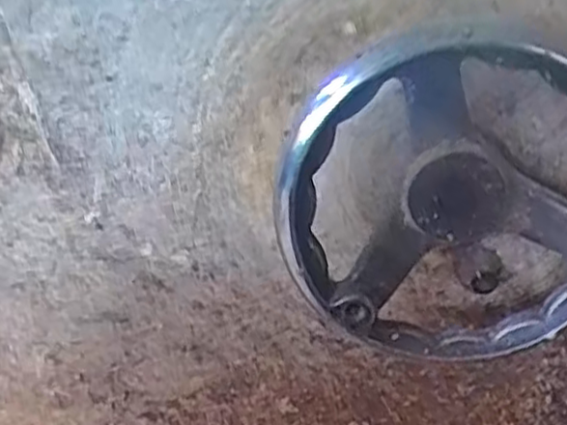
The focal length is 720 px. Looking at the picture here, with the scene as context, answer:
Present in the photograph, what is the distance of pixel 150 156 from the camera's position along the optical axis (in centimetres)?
36.6

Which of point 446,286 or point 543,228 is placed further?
point 446,286

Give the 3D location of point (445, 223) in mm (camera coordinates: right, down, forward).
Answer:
(75, 5, 330)

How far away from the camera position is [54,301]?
419 millimetres

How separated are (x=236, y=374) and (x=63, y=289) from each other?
0.112 meters

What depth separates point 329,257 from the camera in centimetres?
39.3

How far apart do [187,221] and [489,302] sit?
17.1 cm

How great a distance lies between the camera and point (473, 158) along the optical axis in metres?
0.317

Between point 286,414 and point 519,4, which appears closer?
point 519,4

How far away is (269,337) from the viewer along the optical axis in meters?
0.419

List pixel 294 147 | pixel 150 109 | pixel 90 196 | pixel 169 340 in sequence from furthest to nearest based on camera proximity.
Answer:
pixel 169 340 > pixel 90 196 > pixel 150 109 > pixel 294 147

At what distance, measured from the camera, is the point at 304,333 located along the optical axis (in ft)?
1.367

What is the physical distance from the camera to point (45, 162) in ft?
1.269

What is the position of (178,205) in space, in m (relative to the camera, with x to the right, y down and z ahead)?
(-0.056, -0.004, 0.385)

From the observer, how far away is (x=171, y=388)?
44.0cm

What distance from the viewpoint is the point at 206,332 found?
421mm

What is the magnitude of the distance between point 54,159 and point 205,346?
0.136m

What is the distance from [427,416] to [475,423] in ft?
0.095

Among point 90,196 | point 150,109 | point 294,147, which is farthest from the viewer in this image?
point 90,196

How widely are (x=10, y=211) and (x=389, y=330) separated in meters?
0.214

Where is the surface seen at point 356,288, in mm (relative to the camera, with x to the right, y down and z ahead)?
(34, 35, 335)

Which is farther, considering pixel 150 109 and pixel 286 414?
pixel 286 414
